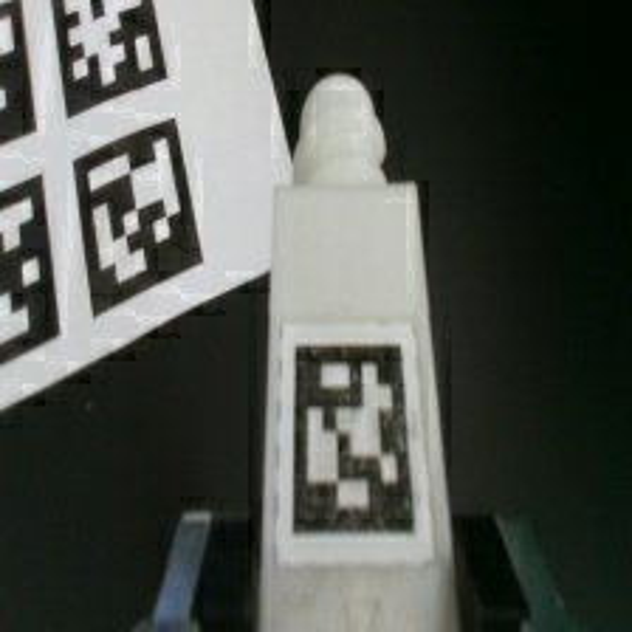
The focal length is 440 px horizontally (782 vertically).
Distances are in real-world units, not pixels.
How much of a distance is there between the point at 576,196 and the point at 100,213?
23.6 cm

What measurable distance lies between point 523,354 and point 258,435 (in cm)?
12.4

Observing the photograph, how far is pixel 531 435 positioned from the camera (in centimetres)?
20.0

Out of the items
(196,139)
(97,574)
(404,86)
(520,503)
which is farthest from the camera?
(404,86)

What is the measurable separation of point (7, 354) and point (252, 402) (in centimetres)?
10.0

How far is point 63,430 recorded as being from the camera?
7.00 inches

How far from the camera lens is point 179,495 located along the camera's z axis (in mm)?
177

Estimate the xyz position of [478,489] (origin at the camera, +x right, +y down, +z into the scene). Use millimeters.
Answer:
(67, 43, 191)

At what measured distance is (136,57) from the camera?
0.222m

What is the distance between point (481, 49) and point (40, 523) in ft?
0.813

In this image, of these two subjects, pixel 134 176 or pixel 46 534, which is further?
pixel 134 176

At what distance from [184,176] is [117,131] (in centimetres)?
3.4

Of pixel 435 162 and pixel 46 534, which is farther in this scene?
pixel 435 162

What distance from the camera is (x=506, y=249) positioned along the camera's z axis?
0.222 metres

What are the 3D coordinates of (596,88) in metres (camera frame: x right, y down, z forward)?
(0.157, -0.071, 0.254)

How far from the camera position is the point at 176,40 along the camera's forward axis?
0.227m

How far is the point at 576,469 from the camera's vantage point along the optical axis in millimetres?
198

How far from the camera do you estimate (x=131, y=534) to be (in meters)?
0.172

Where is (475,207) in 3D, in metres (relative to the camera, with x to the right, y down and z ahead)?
(0.078, -0.029, 0.225)

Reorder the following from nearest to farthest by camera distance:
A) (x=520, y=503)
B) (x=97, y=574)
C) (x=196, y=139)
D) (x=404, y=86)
(x=97, y=574), (x=520, y=503), (x=196, y=139), (x=404, y=86)

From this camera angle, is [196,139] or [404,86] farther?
[404,86]

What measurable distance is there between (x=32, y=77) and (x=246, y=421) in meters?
0.141

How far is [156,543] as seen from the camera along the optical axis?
0.564 feet
